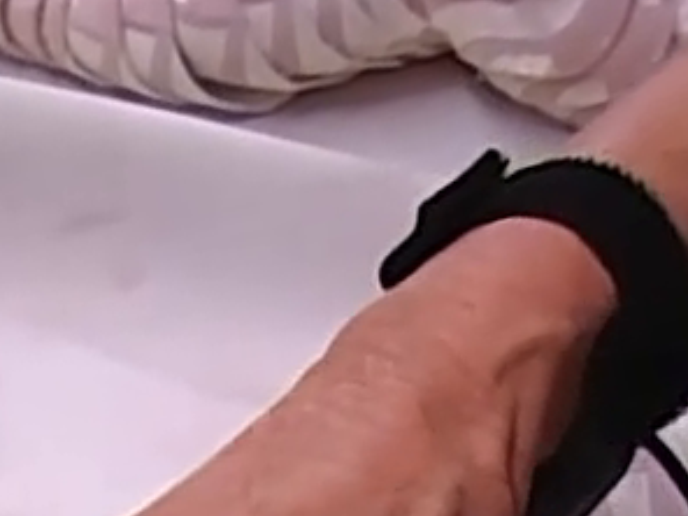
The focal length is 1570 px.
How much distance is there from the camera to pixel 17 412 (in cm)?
100.2

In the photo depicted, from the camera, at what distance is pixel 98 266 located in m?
1.067

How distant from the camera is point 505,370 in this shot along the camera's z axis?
0.262m

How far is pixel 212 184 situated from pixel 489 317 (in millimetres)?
845

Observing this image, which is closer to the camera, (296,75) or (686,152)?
(686,152)

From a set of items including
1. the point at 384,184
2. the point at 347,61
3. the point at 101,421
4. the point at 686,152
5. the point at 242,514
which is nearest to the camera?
the point at 242,514

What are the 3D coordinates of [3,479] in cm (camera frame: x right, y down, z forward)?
(-21.0, 13.7, 96.1)

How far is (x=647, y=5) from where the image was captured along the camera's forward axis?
4.024 ft

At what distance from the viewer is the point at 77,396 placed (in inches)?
39.98

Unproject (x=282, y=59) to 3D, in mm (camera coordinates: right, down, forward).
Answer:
(-49, -158, 1249)

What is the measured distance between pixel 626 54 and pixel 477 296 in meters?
0.985

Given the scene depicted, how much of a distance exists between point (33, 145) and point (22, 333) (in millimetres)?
134

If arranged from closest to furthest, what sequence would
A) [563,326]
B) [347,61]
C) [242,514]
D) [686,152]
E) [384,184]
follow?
[242,514], [563,326], [686,152], [384,184], [347,61]

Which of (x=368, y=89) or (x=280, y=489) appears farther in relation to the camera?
(x=368, y=89)

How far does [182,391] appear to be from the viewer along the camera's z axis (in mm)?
1028

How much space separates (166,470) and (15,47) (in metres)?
0.444

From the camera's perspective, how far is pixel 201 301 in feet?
3.512

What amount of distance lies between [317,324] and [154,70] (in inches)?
11.05

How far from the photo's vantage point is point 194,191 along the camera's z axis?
1.095 meters

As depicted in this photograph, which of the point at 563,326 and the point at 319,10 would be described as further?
the point at 319,10

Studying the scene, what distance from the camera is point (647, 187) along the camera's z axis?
0.296 metres

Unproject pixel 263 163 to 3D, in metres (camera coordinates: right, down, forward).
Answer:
(-0.057, -0.067, 1.118)

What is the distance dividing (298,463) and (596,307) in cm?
6.2
